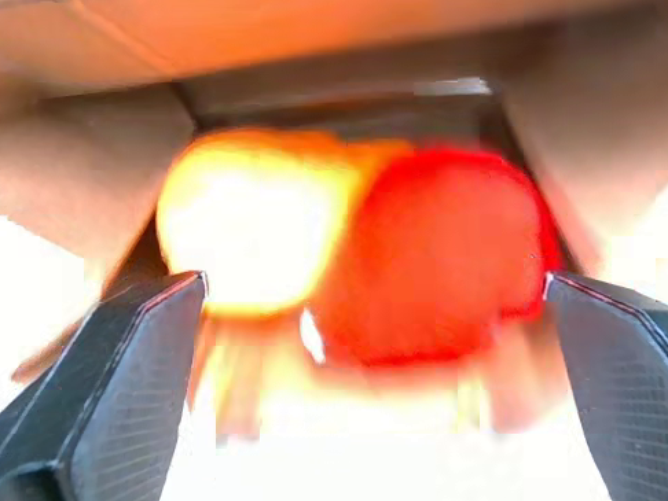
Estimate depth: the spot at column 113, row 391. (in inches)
roughly 2.4 in
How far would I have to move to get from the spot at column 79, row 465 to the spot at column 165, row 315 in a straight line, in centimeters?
roughly 2.5 cm
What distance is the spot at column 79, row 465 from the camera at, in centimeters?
roughly 5.8 cm
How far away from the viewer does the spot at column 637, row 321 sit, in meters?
roughly 0.073 m
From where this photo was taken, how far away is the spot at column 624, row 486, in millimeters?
roughly 77 mm
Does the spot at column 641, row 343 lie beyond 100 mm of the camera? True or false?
false
